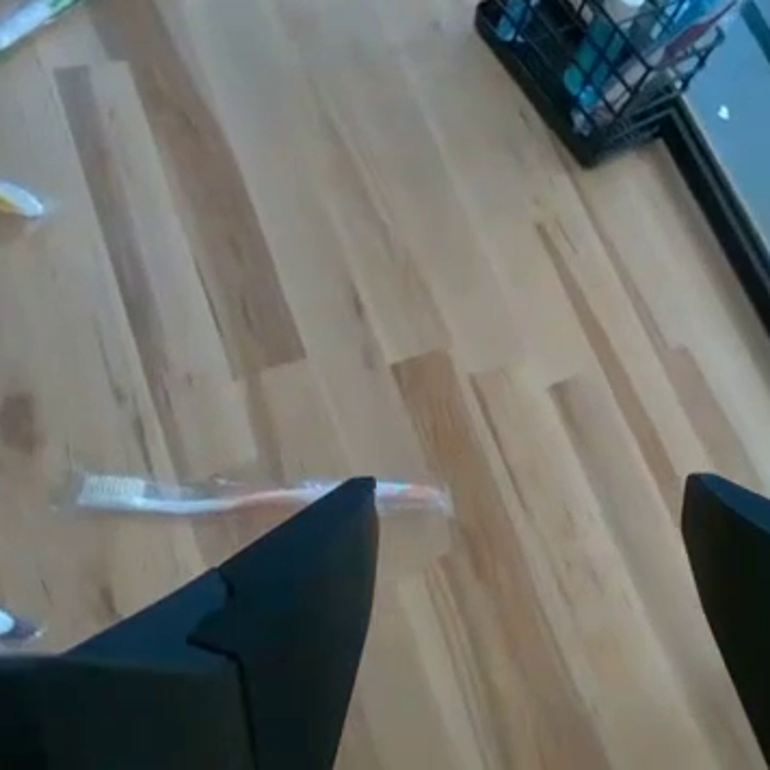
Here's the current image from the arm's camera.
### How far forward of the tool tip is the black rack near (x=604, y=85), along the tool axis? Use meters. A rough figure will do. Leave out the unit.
0.43

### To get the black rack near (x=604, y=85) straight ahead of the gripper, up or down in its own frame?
up

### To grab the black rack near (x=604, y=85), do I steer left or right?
right

